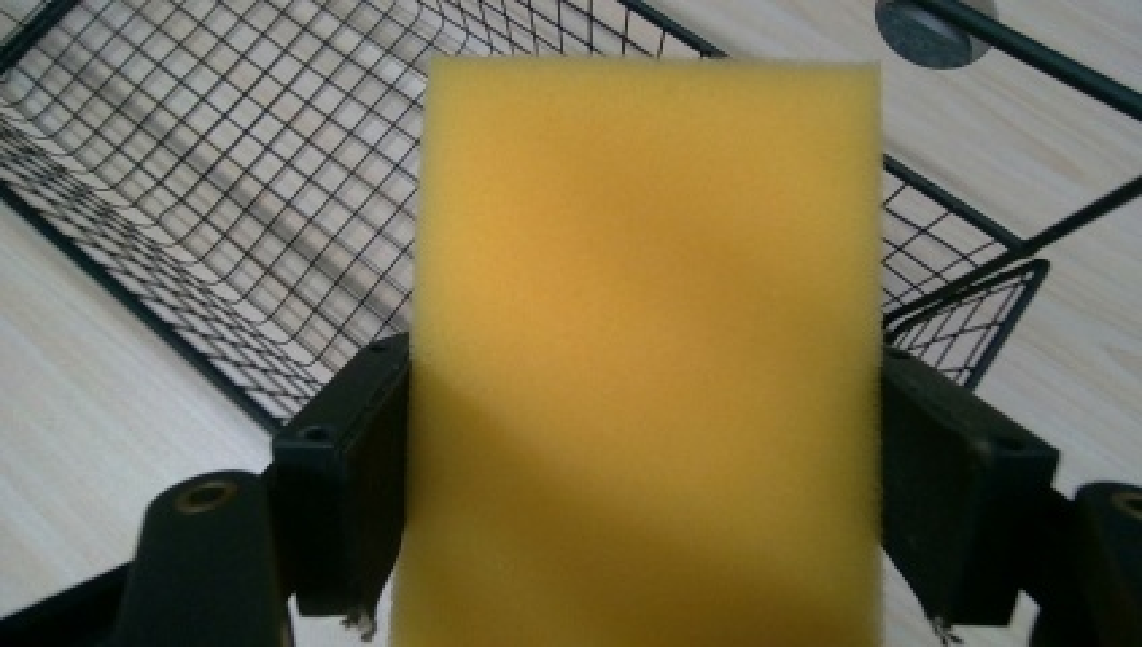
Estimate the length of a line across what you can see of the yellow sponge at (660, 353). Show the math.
Real size ≈ 6.6 cm
Edges: (412, 352), (875, 355)
Size in pixels = sqrt((875 - 412)^2 + (355 - 352)^2) = 463 px
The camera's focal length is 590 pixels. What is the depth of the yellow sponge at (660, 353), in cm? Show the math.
Distance = focal length * real size / size in pixels = 590 * 6.6 / 463 = 8.4 cm
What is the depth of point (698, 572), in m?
0.08
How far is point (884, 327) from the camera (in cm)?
21.1
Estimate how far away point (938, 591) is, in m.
0.07
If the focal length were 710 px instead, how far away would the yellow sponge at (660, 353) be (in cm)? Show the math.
Distance = focal length * real size / size in pixels = 710 * 6.6 / 463 = 10.1 cm
